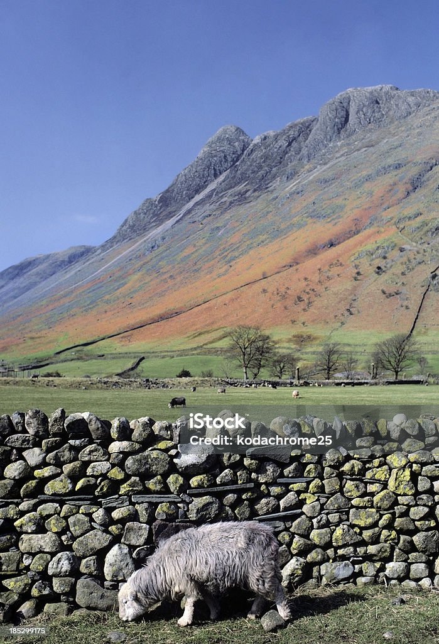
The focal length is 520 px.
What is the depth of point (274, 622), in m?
5.918
